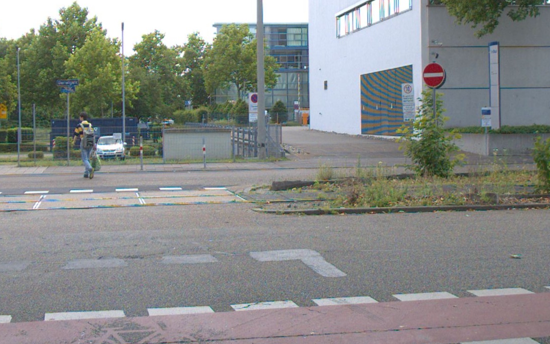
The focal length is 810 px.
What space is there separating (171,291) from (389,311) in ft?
6.46

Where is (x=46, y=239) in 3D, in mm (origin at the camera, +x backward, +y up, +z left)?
(-10550, -848, 2997)

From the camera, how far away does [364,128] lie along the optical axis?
47.1 meters

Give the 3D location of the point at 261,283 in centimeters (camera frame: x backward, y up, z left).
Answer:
(-757, -99, 13)

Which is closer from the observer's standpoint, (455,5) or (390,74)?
(455,5)

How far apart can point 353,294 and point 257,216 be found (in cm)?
583

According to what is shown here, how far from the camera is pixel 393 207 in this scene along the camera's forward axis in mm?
13337

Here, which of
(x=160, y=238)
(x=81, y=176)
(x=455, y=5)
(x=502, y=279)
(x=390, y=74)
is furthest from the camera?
(x=390, y=74)

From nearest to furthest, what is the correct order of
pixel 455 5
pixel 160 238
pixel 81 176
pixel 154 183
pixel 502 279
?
pixel 502 279 < pixel 160 238 < pixel 154 183 < pixel 81 176 < pixel 455 5

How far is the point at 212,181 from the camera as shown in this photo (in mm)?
21051

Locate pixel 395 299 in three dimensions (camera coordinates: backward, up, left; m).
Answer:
(-6.95, -1.02, -1.02)

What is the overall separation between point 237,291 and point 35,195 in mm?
11228

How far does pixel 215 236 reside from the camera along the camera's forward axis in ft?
34.1

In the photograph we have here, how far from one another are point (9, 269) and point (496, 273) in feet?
16.1

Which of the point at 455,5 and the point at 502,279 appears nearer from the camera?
the point at 502,279

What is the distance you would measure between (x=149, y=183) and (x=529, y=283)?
13.9m

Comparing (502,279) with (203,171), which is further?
(203,171)

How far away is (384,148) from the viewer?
112ft

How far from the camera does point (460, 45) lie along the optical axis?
37.7 m

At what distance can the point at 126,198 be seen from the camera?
16211mm

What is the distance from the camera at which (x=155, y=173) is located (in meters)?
24.3

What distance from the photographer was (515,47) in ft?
125

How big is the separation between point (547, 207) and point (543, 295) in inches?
282
